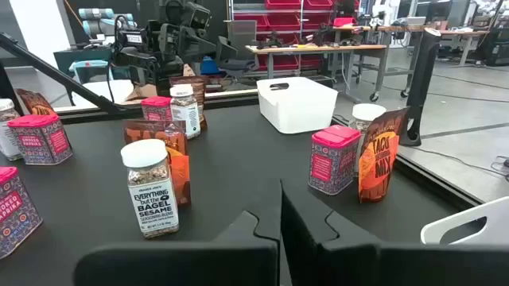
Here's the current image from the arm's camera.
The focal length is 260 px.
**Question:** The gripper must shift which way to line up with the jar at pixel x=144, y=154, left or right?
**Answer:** To reach the jar at pixel x=144, y=154, the hand has to go left.

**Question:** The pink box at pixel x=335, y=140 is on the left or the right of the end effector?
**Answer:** Relative to my fingers, the pink box at pixel x=335, y=140 is on my right.

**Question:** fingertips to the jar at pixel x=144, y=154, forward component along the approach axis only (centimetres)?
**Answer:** In the gripper's forward direction, the gap from the tips to the jar at pixel x=144, y=154 measures 14.8 centimetres.

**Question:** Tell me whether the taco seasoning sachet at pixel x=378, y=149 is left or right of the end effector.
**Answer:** In this image, the taco seasoning sachet at pixel x=378, y=149 sits on the gripper's right.

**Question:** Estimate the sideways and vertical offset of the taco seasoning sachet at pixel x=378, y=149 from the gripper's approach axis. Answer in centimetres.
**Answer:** Aligning the claw with the taco seasoning sachet at pixel x=378, y=149 in the gripper's own frame takes 14.6 centimetres right and 6.7 centimetres down.

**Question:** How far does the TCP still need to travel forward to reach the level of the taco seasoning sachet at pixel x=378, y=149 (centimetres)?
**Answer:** Along where the gripper points, the separation between its tips and the taco seasoning sachet at pixel x=378, y=149 is 20.9 centimetres.

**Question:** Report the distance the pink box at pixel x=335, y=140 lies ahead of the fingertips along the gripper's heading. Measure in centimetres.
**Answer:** Counting only the direction the gripper points, the pink box at pixel x=335, y=140 is ahead of the jaw tips by 22.3 centimetres.

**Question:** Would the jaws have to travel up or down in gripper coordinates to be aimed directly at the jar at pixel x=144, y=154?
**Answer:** For pointing at the jar at pixel x=144, y=154, the required vertical shift in the gripper's own frame is down.

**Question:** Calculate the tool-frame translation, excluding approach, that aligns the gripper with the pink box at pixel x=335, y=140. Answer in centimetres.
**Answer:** To center the pink box at pixel x=335, y=140 on the tool axis, the gripper moves 9.3 centimetres right and 5.9 centimetres down.

